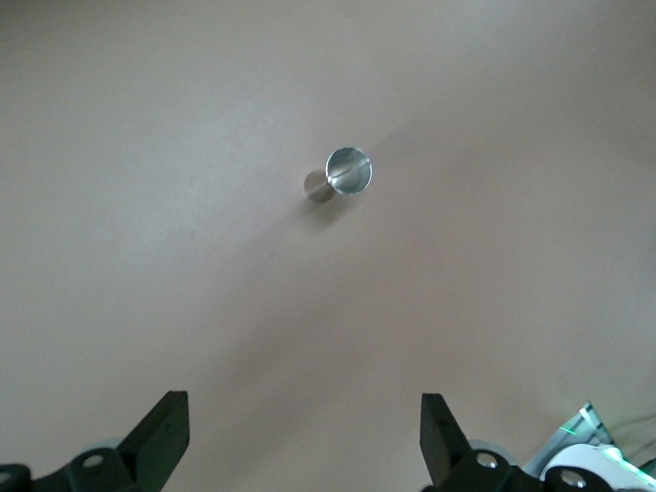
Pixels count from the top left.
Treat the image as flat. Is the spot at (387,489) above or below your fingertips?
In the image, the spot at (387,489) is below the fingertips.
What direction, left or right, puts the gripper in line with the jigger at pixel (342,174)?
Aligning the TCP with the jigger at pixel (342,174) requires a shift to the right.
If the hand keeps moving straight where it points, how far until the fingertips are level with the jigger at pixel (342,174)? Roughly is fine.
Measured along the approach axis, the fingertips are short of the jigger at pixel (342,174) by 24 centimetres.
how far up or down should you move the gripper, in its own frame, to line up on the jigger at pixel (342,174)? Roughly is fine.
In gripper coordinates, the vertical correction needed to align with the jigger at pixel (342,174) is 12 centimetres up.
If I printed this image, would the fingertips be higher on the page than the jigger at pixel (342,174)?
No.
